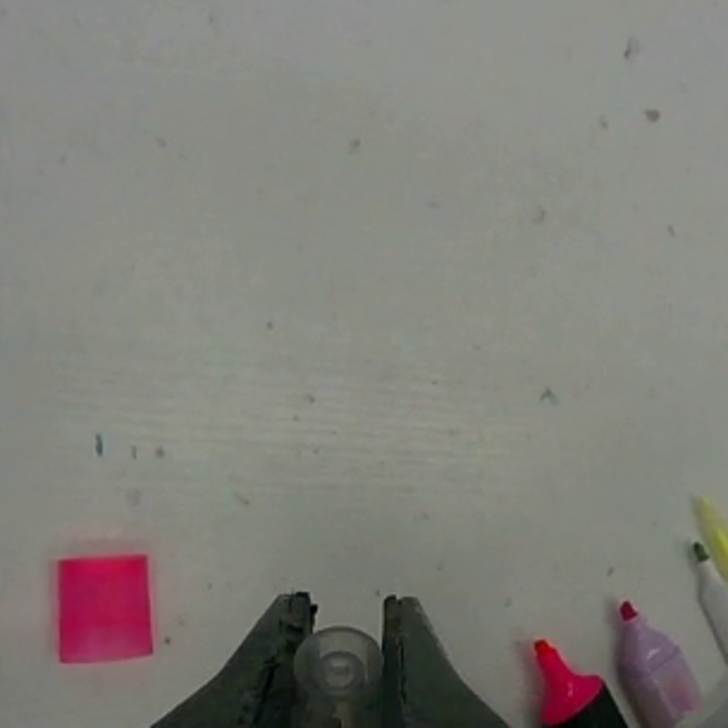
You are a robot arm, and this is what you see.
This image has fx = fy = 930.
is the pink cap located at (x=103, y=590) thinner than 2 inches across
Write 1 for yes and 0 for no.
1

